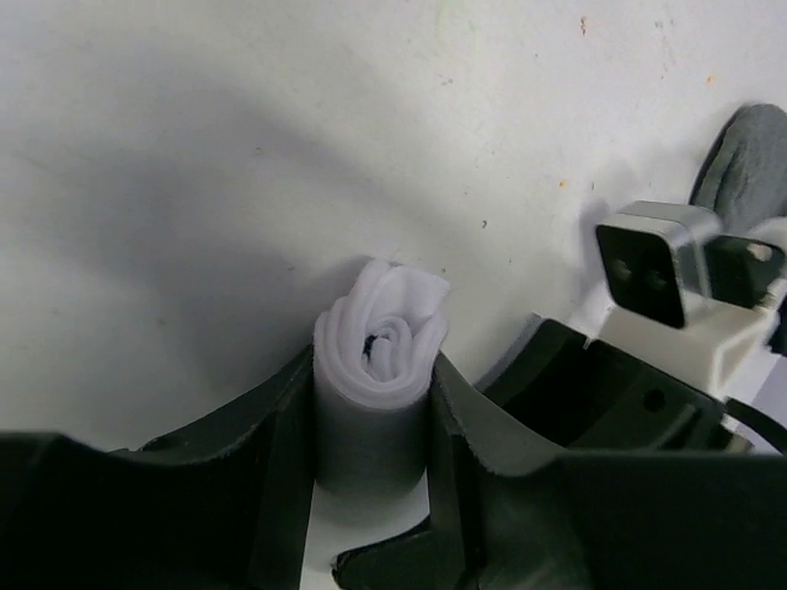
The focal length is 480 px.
required lateral move for the grey sock: Right
jaw tips to the grey sock forward along the gripper's pointing direction: 12.9 cm
